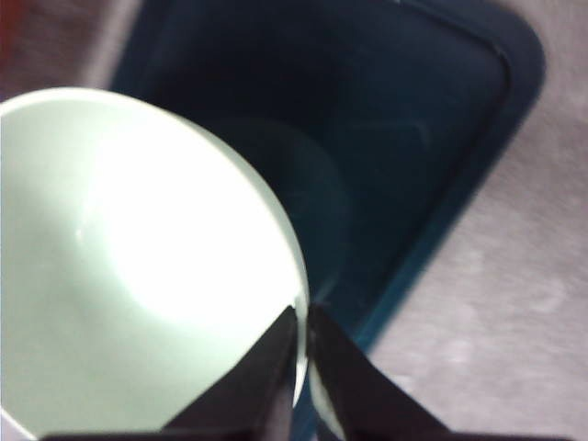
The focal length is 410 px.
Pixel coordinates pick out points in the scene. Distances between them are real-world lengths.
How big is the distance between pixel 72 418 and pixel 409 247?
5.56 inches

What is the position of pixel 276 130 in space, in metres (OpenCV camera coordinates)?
(-0.011, -0.037, 0.175)

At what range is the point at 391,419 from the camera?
6.9 cm

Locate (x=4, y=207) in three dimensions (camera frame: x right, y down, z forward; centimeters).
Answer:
(-10.1, -0.4, 14.2)

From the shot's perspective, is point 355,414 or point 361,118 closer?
point 355,414

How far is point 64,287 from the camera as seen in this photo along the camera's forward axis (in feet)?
0.543

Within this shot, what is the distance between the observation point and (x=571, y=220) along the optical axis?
0.163 meters

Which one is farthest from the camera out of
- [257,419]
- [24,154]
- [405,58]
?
[405,58]

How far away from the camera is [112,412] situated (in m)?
0.155

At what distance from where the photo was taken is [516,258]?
0.556 ft

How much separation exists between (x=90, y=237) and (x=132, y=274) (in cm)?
2.2

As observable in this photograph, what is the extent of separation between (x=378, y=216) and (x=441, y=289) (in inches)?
1.64

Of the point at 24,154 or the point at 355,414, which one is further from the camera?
the point at 24,154

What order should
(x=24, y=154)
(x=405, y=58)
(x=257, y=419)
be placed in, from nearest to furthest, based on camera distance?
(x=257, y=419) < (x=24, y=154) < (x=405, y=58)

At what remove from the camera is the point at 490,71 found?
0.155 metres

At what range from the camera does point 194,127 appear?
111 mm

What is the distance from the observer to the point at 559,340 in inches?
6.78

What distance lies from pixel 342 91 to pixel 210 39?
0.059 metres

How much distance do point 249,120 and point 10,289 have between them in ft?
0.360

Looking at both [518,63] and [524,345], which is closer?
[518,63]

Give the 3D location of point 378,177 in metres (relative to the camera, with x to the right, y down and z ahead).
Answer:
(0.031, -0.017, 0.170)

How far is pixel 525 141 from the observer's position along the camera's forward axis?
161 mm

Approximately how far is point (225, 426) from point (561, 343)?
0.160 meters
